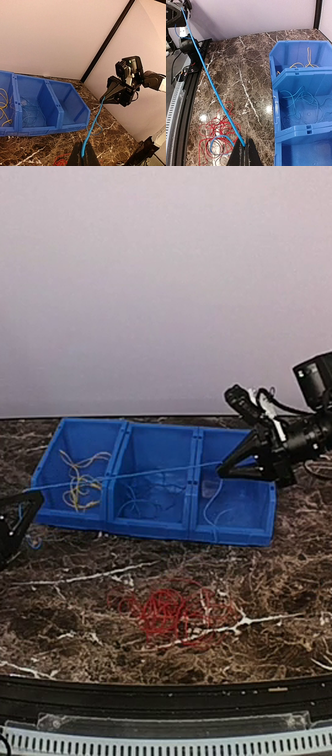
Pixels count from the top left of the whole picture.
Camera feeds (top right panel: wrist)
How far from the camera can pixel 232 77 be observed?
0.469 meters

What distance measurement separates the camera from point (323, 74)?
0.280 m

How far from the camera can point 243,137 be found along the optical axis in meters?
0.317

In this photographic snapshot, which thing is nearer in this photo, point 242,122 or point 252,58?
point 242,122

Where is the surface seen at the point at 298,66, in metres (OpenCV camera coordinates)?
(0.201, -0.065, 0.452)

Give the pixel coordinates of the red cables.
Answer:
(214, 129)

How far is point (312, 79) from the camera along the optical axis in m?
0.300

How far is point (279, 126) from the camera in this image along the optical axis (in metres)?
0.270

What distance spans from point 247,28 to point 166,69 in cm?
55.5

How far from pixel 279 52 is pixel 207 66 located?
33.5 centimetres

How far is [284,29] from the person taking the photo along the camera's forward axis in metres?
0.709

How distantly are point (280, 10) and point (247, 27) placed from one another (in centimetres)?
23.4

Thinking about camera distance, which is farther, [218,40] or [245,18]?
[218,40]

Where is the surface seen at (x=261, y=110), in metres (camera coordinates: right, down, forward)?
(0.039, 0.087, 0.364)

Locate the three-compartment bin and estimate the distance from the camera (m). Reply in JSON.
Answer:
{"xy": [302, 129], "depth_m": 0.203}

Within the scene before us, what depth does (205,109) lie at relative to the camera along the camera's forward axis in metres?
0.392

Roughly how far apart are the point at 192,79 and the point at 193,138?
0.899 feet

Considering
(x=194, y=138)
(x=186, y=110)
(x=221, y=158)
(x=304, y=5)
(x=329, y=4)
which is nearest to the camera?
(x=221, y=158)

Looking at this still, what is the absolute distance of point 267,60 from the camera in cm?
50.3
